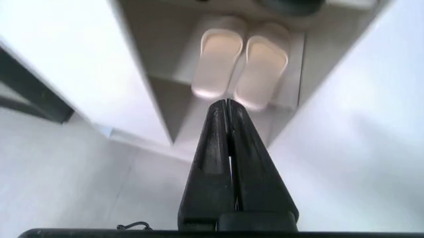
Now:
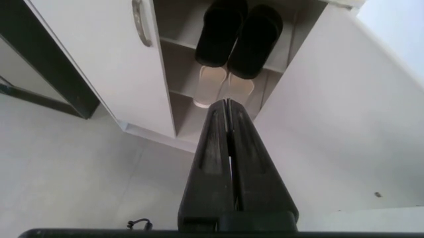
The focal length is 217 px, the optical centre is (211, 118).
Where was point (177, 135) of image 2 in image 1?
[173, 142]
